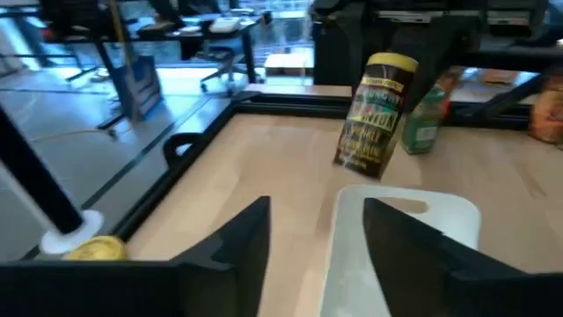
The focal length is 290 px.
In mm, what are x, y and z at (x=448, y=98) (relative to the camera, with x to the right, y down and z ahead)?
(259, -100, 447)

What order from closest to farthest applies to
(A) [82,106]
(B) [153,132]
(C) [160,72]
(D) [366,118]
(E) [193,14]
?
(D) [366,118], (B) [153,132], (E) [193,14], (A) [82,106], (C) [160,72]

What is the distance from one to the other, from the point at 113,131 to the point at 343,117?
2499mm

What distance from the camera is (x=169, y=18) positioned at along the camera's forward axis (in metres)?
2.001

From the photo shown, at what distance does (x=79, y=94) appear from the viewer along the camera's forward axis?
3.266 meters

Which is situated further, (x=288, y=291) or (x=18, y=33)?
(x=18, y=33)

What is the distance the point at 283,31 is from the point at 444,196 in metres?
3.379

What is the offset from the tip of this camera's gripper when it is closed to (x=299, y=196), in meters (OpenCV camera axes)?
(0.013, 0.034, 0.316)

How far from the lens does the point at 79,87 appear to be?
3386 millimetres

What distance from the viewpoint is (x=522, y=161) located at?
0.448 meters

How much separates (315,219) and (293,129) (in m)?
0.243

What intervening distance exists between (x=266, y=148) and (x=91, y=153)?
2.236 metres

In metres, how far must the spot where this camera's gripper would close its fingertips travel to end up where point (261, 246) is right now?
0.029

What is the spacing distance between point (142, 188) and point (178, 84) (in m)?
1.838

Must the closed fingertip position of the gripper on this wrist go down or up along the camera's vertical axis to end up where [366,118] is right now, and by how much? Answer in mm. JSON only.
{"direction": "up", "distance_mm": 56}

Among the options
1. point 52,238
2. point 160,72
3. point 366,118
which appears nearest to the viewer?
point 366,118

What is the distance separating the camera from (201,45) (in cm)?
285.6

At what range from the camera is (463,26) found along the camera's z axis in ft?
0.679

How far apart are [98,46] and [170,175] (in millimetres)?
2479

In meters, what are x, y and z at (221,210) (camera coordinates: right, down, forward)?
(-0.092, 0.071, 0.416)

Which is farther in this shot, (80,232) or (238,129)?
(80,232)

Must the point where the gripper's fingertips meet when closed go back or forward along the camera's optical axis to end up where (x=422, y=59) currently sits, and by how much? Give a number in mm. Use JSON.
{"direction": "forward", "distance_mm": 119}

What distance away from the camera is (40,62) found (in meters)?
3.738

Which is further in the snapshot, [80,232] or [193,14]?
[193,14]

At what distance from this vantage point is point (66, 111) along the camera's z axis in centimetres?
292.2

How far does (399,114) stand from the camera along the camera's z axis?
0.244 metres

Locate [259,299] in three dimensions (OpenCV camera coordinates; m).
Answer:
(-0.008, 0.043, 0.088)
